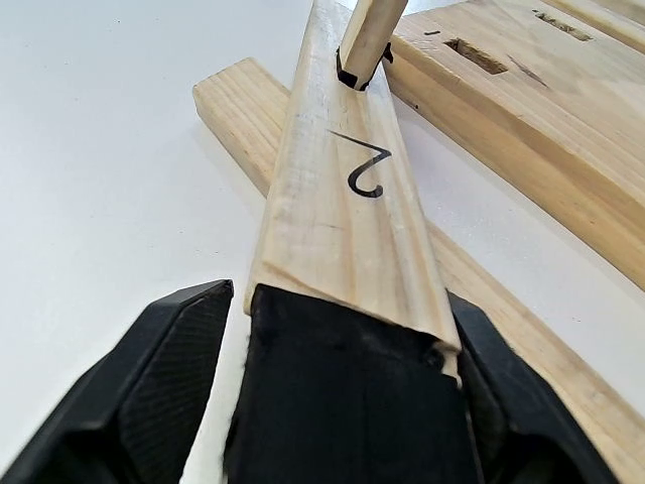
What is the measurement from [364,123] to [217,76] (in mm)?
88

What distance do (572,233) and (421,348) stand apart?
115 mm

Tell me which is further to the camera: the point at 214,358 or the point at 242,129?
the point at 242,129

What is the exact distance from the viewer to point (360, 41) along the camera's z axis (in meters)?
0.105

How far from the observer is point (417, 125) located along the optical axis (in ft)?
0.531

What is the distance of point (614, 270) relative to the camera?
0.410 feet

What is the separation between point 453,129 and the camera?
157mm

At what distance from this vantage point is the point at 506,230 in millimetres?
131

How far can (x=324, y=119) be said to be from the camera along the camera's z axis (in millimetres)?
99

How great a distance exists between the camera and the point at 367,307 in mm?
68

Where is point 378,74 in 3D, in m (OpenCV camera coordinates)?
(0.022, -0.076, 0.122)

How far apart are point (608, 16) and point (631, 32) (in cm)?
2.3

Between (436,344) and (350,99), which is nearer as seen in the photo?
(436,344)

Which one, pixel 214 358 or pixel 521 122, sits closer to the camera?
pixel 214 358

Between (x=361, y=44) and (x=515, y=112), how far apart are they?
0.255 ft

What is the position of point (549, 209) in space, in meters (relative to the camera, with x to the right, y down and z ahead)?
(0.101, -0.024, 0.137)

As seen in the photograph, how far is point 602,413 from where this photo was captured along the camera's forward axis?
8.4 centimetres
